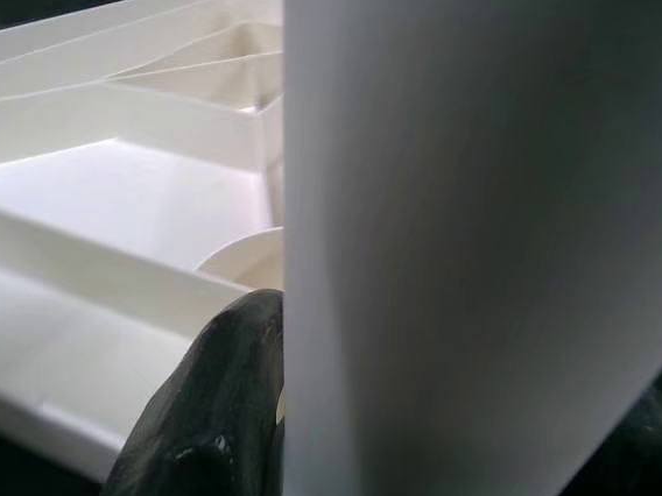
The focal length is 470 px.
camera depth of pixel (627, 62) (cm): 4
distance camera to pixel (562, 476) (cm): 6
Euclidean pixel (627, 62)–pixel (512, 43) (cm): 1
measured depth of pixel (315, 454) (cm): 6
